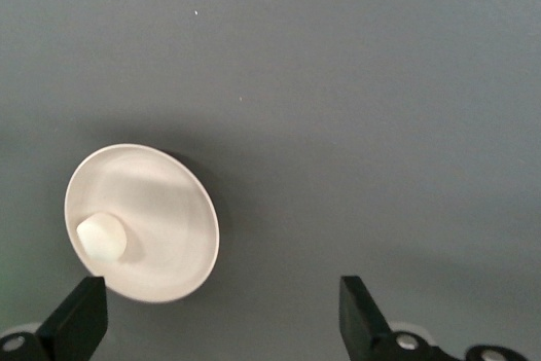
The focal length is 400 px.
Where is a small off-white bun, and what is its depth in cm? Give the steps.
Pixel: (101, 237)
Edge pixels: (93, 215), (113, 261)
Size in the image = √((113 - 93)² + (261 - 215)²) = 50 px
Actual size ≈ 6.5 cm
Depth = focal length × actual size / size in the image = 400 × 6.5 / 50 = 52.0 cm
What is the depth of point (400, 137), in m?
0.396
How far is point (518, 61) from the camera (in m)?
0.356
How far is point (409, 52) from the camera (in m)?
0.376
